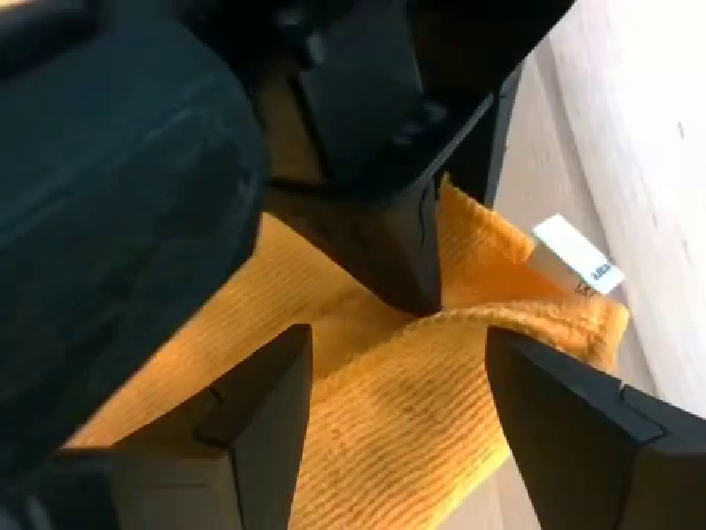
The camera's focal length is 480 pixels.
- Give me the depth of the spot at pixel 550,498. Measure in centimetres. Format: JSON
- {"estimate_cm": 7.9}
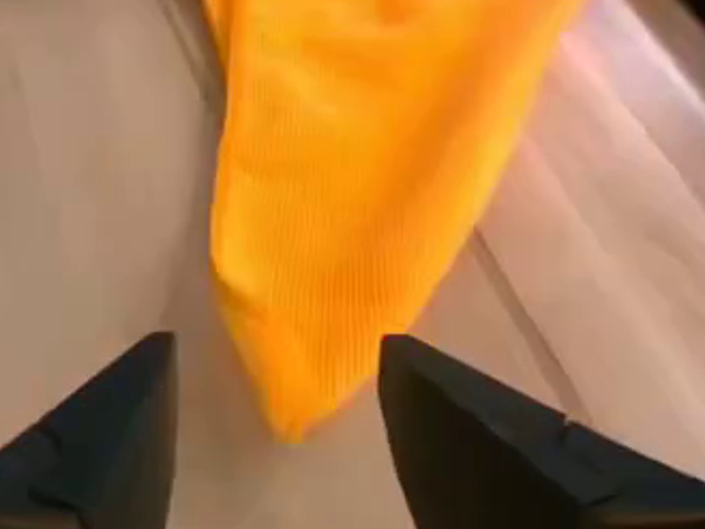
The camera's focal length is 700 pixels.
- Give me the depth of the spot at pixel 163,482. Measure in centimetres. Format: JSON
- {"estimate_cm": 8.9}
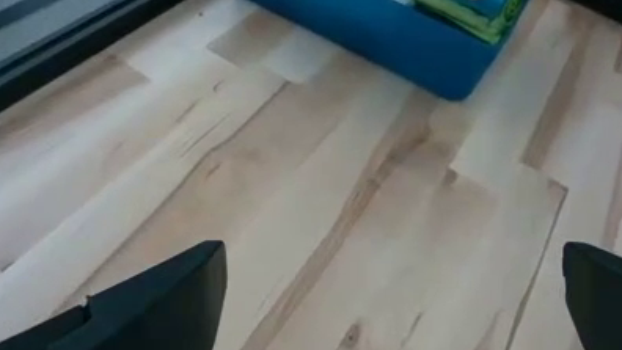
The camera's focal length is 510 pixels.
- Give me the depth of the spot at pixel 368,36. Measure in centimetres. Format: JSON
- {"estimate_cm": 42.3}
